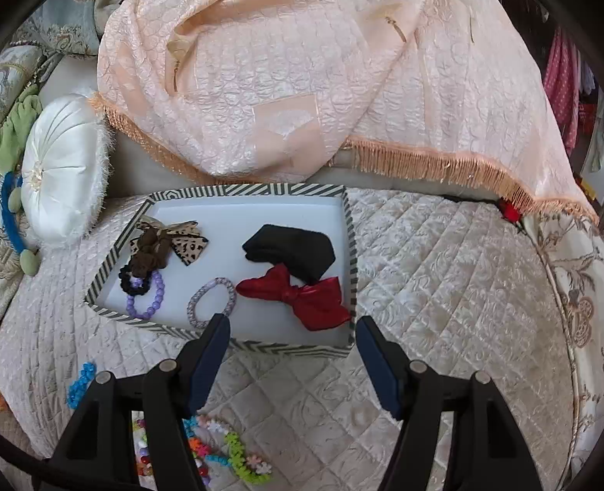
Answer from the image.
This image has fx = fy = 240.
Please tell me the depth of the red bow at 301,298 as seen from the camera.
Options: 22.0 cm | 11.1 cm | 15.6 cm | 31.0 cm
22.0 cm

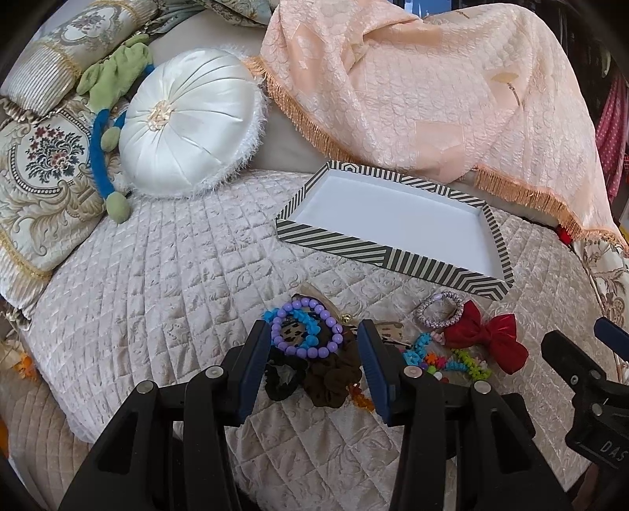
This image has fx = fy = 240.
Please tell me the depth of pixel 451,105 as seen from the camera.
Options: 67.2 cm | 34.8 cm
34.8 cm

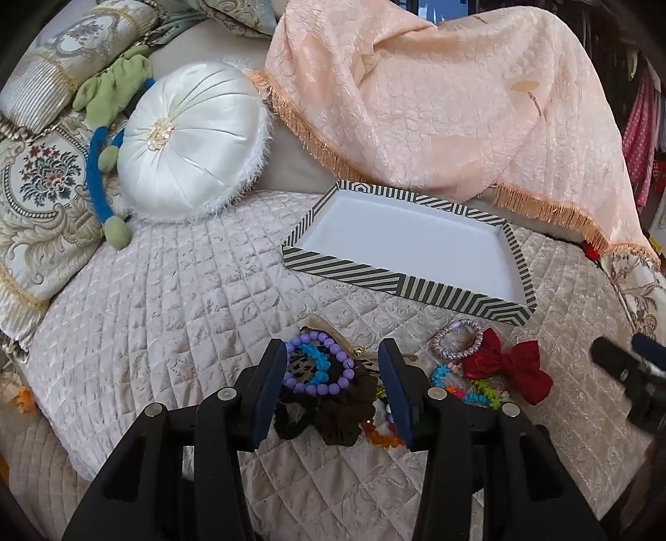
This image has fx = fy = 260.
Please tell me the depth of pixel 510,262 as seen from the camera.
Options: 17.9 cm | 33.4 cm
33.4 cm

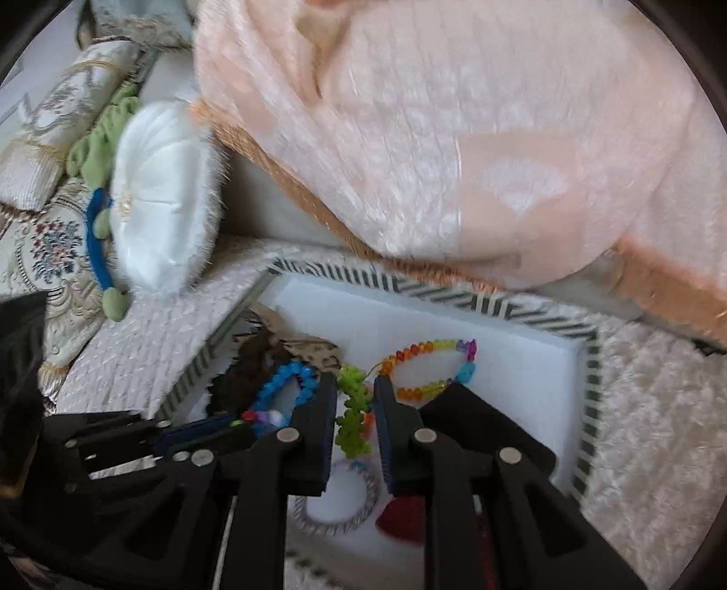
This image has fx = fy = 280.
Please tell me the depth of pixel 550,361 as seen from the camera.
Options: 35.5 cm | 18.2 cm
18.2 cm

